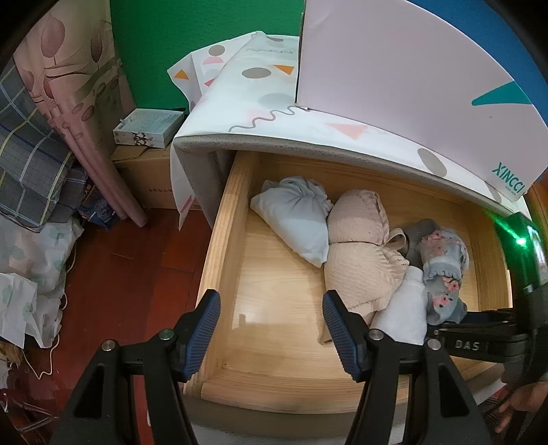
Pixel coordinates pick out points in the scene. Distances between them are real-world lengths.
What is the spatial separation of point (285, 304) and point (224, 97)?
217mm

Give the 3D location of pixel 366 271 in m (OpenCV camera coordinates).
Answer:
(0.091, 0.035, 0.183)

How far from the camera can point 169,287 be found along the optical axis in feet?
1.827

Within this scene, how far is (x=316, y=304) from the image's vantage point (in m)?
0.222

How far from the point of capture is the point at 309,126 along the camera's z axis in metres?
0.137

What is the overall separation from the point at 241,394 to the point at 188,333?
0.091 meters

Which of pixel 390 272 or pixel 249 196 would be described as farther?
pixel 249 196

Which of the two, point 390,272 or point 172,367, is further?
point 390,272

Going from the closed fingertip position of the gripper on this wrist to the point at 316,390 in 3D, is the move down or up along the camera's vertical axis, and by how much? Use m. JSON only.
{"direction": "down", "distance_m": 0.096}

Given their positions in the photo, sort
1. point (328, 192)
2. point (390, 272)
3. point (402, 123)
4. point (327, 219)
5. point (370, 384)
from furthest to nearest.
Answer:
point (328, 192), point (327, 219), point (390, 272), point (402, 123), point (370, 384)

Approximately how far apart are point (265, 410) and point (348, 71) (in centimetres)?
25.2

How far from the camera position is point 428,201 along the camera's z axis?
0.282m

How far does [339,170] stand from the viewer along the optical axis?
0.949 feet

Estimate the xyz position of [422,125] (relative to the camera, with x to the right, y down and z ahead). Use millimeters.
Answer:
(129, -93, 126)

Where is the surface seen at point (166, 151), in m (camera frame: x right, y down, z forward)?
(-0.262, -0.212, 0.454)

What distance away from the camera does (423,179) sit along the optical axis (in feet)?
0.433

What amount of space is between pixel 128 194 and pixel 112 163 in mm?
121

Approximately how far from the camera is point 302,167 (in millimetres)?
295

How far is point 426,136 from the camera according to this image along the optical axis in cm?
13.2

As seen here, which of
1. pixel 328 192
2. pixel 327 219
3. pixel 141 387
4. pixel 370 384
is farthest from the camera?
pixel 141 387

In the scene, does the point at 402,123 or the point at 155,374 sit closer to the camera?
the point at 155,374

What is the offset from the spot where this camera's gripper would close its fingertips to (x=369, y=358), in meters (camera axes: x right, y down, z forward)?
(0.038, 0.012, -0.067)

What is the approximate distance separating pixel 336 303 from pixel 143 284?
2.086 feet

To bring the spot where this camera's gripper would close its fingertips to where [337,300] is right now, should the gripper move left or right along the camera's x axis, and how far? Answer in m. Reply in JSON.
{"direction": "right", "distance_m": 0.034}

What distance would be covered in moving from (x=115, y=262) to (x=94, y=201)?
8.79 inches

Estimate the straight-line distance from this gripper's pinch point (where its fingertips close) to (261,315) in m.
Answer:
0.101

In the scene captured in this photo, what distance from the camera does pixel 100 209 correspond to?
1.804 ft
